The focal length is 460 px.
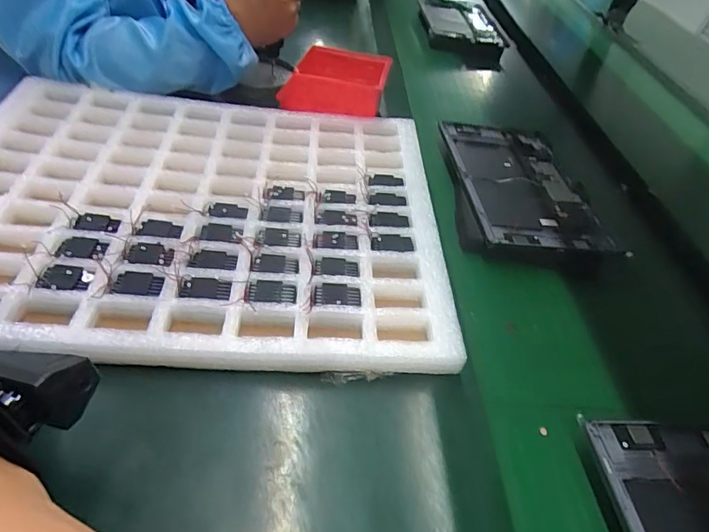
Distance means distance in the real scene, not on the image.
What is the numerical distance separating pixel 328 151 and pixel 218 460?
36.4cm

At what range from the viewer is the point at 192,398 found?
332 mm

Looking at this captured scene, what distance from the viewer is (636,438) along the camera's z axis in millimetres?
335

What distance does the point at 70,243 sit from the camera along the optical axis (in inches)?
15.22

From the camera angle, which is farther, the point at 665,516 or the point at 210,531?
the point at 665,516

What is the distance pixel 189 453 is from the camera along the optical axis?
11.96 inches

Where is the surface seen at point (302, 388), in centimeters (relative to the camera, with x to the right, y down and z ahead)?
(-3.9, 9.3, 34.7)

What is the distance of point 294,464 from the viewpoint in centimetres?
30.8

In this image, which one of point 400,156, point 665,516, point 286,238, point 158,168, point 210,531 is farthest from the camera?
point 400,156

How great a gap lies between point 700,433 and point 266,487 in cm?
32.7

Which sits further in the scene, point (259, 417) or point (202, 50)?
point (202, 50)

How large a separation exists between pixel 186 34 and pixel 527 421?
590mm

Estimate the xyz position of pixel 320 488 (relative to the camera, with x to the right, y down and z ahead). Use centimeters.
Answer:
(-2.2, 14.7, 30.1)

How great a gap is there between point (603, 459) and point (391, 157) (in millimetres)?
373

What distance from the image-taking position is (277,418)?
1.073 ft

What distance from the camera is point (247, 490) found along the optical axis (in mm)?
293

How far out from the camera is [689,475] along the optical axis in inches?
12.76

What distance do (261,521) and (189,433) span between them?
3.02 inches

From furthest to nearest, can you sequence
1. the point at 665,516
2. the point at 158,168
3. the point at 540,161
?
the point at 540,161 > the point at 158,168 > the point at 665,516

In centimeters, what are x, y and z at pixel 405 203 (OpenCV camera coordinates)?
(5.4, -6.6, 48.4)

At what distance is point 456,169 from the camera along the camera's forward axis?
0.577 meters

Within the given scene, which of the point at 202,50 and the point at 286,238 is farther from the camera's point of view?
the point at 202,50

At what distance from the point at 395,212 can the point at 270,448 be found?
0.851ft
